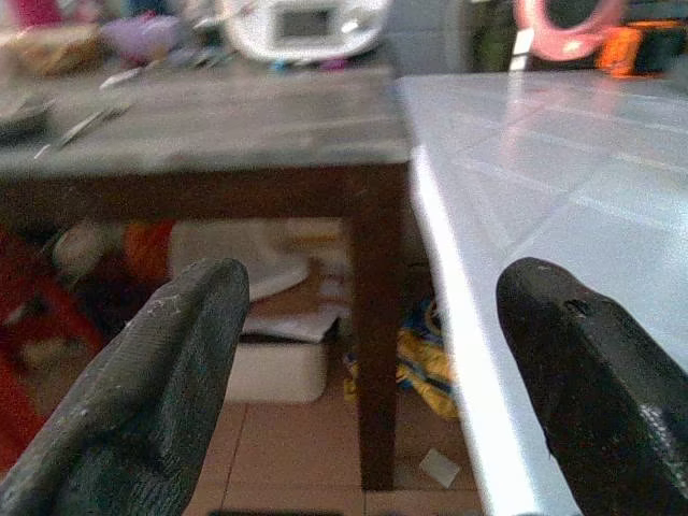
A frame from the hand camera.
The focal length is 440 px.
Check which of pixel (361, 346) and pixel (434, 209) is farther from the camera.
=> pixel (361, 346)
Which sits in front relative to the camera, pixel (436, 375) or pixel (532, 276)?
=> pixel (532, 276)
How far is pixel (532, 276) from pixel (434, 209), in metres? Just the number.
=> 0.221
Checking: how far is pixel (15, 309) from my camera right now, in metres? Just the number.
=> 0.780
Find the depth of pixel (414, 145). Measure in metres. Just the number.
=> 0.422
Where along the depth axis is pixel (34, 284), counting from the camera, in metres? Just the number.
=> 0.822
